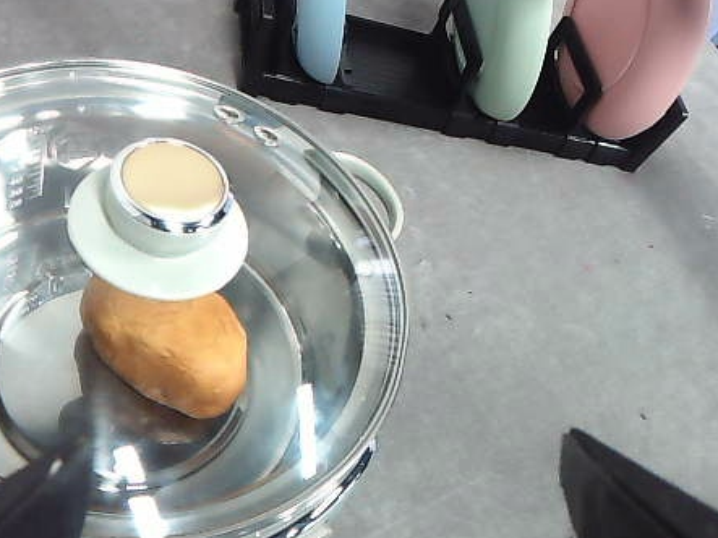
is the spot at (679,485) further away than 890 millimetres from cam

no

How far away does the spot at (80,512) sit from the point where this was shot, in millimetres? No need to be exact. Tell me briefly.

Close to 117 millimetres.

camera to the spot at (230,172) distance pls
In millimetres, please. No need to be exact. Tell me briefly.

Approximately 399 millimetres.

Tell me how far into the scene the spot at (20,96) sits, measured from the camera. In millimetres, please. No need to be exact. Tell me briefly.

That's 346 millimetres.

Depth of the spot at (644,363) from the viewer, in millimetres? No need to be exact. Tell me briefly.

It's roughly 607 millimetres from the lens.

